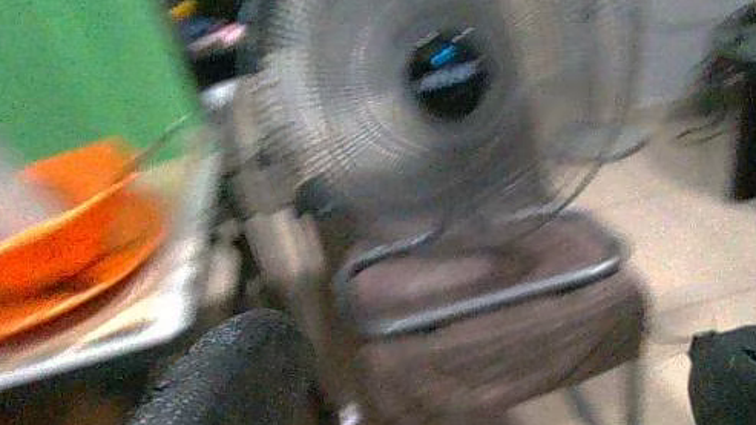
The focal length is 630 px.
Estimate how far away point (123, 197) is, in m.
0.432
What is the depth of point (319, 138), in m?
0.701
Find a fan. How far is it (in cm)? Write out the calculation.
Position in the image: (447, 68)
Endpoints: (258, 87), (627, 87)
Apparent size = 627 - 258 = 369 px
Actual size ≈ 41.3 cm
Distance from the camera = focal length * actual size / apparent size = 630 * 41.3 / 369 = 70.5 cm
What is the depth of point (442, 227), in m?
0.820
